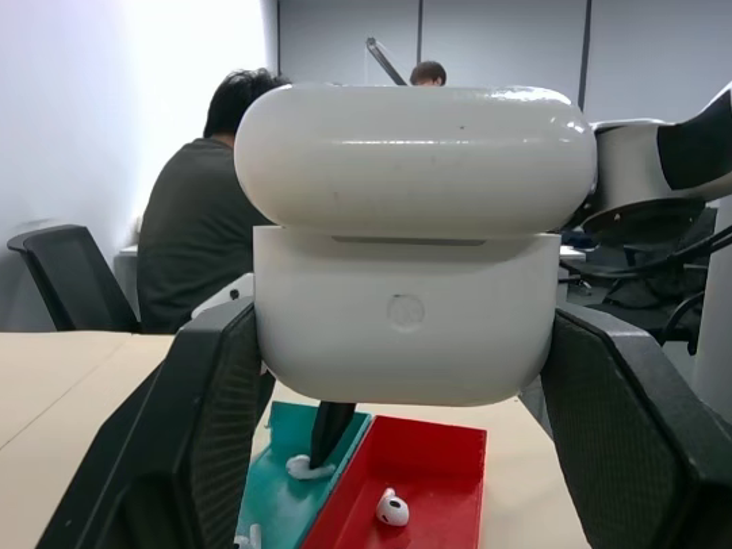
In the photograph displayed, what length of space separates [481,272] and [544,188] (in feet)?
0.055

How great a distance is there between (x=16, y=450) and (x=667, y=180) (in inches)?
21.06

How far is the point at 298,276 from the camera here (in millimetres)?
87

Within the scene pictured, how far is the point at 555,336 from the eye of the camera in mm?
90

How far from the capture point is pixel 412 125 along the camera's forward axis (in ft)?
0.250

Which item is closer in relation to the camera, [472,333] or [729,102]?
[472,333]

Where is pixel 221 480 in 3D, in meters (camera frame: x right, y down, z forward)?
(-0.019, 0.027, 0.069)

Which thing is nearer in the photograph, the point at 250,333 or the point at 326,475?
the point at 250,333

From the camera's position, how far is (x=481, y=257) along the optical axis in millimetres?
85

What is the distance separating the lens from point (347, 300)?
0.286ft

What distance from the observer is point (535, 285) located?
0.281 ft

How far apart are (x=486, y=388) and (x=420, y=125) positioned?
0.143 ft

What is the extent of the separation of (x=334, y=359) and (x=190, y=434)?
0.031 metres

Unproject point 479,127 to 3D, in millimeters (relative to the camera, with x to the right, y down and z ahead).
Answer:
(16, -21, 76)

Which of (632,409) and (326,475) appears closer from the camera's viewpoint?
(632,409)

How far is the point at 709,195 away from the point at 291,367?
319 millimetres

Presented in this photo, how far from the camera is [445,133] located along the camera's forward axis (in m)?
0.076

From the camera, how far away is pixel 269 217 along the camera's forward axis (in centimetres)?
8.3

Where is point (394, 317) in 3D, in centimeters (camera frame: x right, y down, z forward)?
(0.5, 0.7, 8.7)

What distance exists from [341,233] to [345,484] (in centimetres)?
30.7

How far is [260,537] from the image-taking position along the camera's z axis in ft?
1.038
